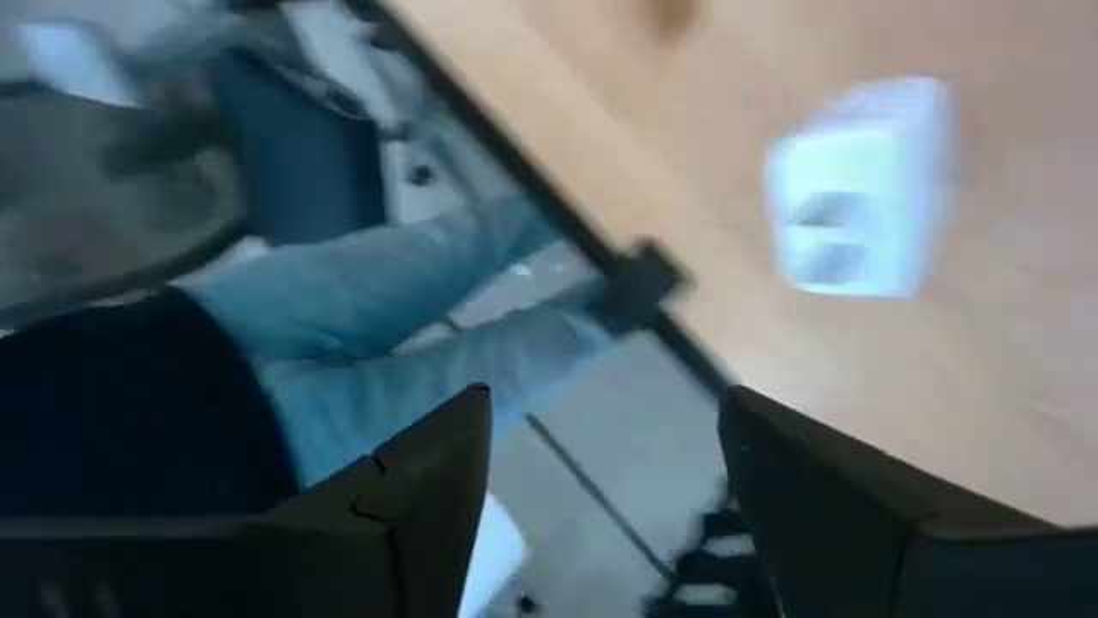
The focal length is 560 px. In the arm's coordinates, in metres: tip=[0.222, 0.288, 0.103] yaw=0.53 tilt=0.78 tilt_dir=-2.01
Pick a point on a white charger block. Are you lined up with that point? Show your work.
White charger block: at (860, 170)
Spot straight below the gripper: (808, 186)
Error right in the image ≈ 0.018 m
Error up in the image ≈ 0.031 m
Image right, in the arm's axes = (cos(yaw), sin(yaw)) = (cos(0.53), sin(0.53)) = (0.863, 0.506)
Image up, in the arm's axes = (-sin(yaw), cos(yaw)) = (-0.506, 0.863)
Move = error right × image right + error up × image up = 0.018 × (0.863, 0.506) + 0.031 × (-0.506, 0.863) = (0.000, 0.036) m
New position = tip + move = (0.222, 0.288) + (0.000, 0.036) = (0.222, 0.324) m
Length of the move = √(0.000² + 0.036²) = 0.036 m
Lined up (within 0.02 m)? 0.036 ≥ 0.02, so no
